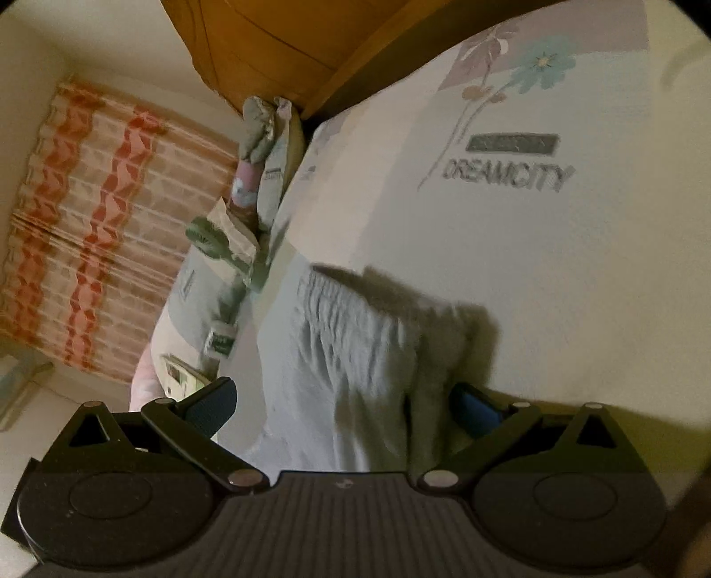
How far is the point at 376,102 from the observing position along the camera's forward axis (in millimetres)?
449

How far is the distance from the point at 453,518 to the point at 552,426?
0.157 ft

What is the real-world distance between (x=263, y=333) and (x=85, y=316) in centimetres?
263.0

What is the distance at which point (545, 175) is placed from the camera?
127 mm

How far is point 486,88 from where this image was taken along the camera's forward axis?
0.624 feet

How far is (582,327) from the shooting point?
0.10m

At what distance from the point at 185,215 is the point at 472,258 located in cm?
251.0

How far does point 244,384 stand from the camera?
0.53 metres

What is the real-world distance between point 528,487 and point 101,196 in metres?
2.83

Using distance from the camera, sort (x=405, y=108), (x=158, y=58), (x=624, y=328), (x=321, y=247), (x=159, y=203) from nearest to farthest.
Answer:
1. (x=624, y=328)
2. (x=405, y=108)
3. (x=321, y=247)
4. (x=158, y=58)
5. (x=159, y=203)

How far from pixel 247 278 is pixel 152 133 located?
6.941ft

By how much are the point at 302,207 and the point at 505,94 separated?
47.9 centimetres

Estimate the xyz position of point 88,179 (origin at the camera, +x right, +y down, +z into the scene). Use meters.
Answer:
(-1.989, -0.980, 1.846)

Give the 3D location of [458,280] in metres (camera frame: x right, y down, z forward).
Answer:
(0.059, -0.014, 0.165)

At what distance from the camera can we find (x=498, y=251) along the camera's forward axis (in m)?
0.14

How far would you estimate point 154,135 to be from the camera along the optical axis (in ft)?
6.27

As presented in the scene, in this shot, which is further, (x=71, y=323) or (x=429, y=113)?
(x=71, y=323)

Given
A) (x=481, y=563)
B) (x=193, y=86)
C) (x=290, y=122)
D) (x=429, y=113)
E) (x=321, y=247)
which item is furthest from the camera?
(x=193, y=86)

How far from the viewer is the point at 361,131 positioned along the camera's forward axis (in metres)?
0.45

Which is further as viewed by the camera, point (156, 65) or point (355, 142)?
point (156, 65)

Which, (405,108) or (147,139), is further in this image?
(147,139)

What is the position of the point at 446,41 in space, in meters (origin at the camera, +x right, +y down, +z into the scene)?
(0.112, -0.293, 0.265)

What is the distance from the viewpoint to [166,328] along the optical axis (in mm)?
918
